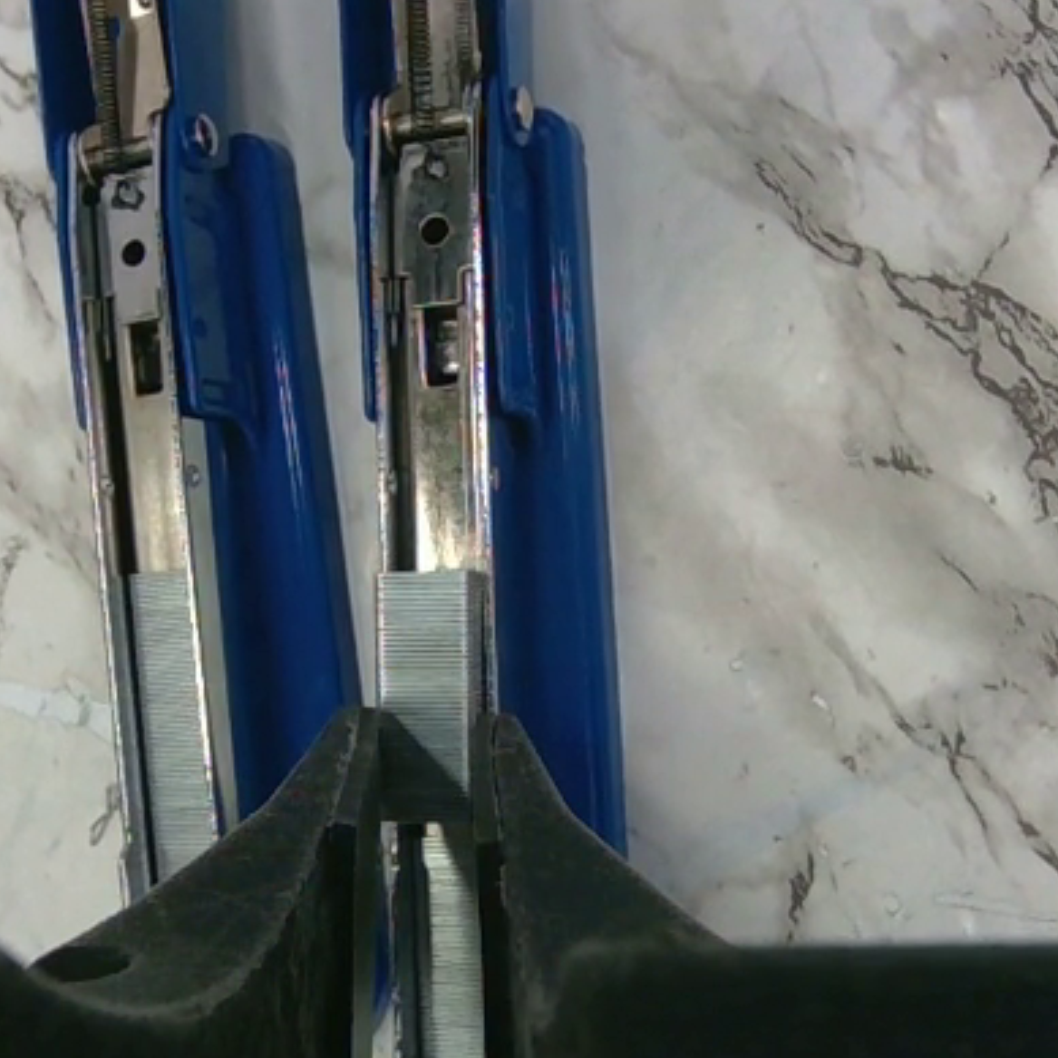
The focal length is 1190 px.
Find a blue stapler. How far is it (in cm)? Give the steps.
Pixel: (180, 240)
Opposite edges: (80, 411), (318, 385)
Span in pixels = √((318 - 80)² + (411 - 385)²) = 239 px
Physical span ≈ 3.7 cm
Distance = focal length × physical span / span in pixels = 1190 × 3.7 / 239 = 18.4 cm
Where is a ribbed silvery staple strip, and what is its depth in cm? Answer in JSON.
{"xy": [180, 798], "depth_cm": 17.3}
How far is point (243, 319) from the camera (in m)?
0.183
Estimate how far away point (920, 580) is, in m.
0.169
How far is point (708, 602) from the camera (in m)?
0.178
